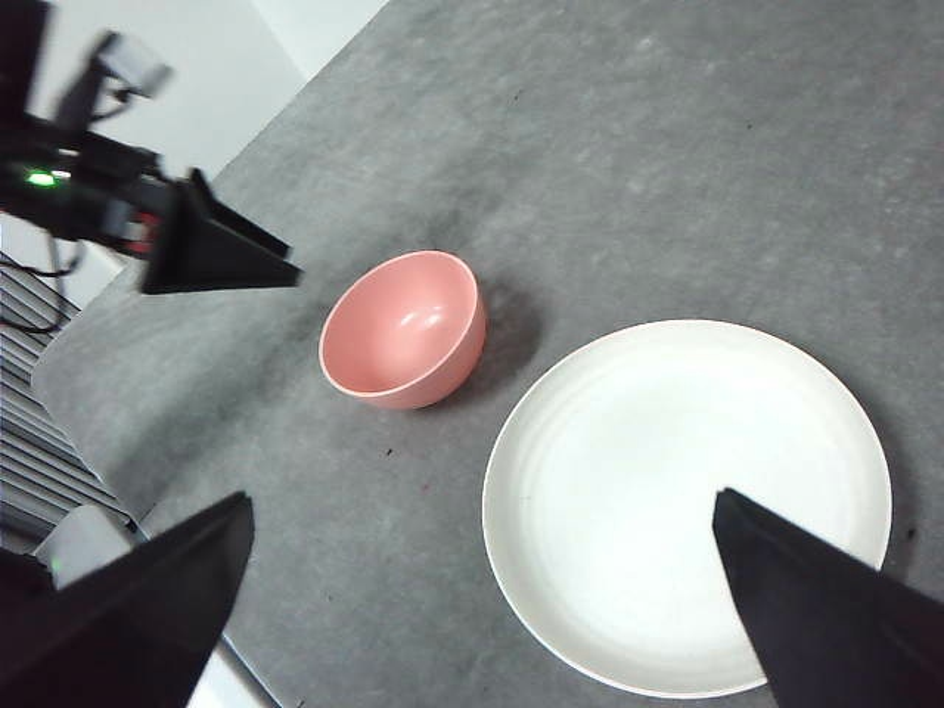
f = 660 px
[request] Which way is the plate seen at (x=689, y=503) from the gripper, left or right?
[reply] Right.
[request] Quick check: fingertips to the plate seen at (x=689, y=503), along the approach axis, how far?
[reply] 0.194 metres.
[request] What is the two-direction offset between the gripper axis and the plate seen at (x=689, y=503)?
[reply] Right: 0.108 metres, down: 0.130 metres.
